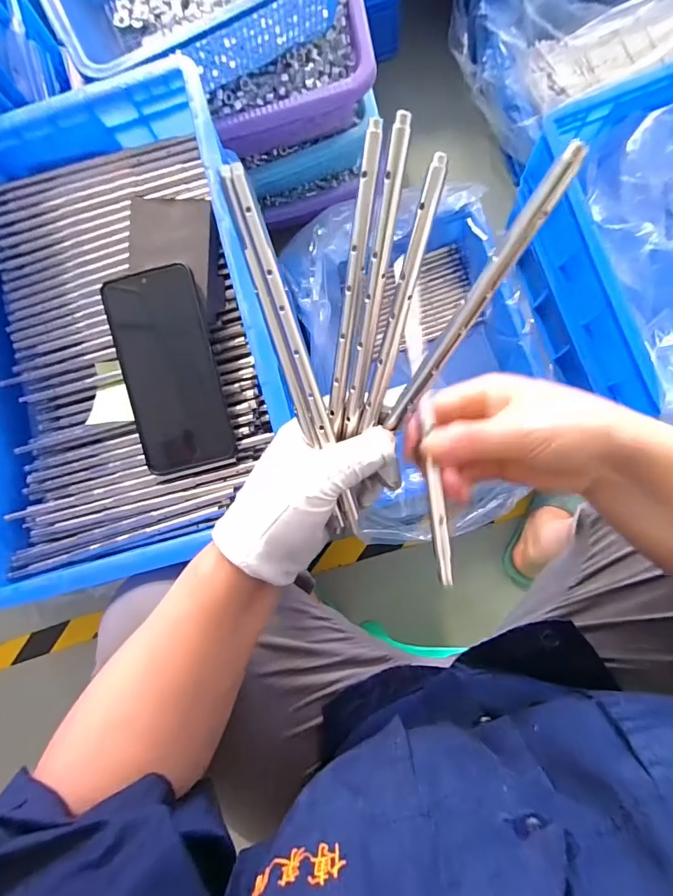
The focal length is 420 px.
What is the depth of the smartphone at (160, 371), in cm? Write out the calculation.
Opposite edges: (142, 270), (197, 469)
Actual span parallel to the image plane ≈ 17.1 cm
Apparent span = √((197 - 142)² + (469 - 270)²) = 206 px
Distance = focal length × actual span / apparent span = 420 × 17.1 / 206 = 34.9 cm
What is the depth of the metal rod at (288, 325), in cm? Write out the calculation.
Opposite edges: (229, 163), (349, 532)
Actual span parallel to the image plane ≈ 21.1 cm
Apparent span = √((349 - 229)² + (532 - 163)²) = 388 px
Distance = focal length × actual span / apparent span = 420 × 21.1 / 388 = 22.8 cm
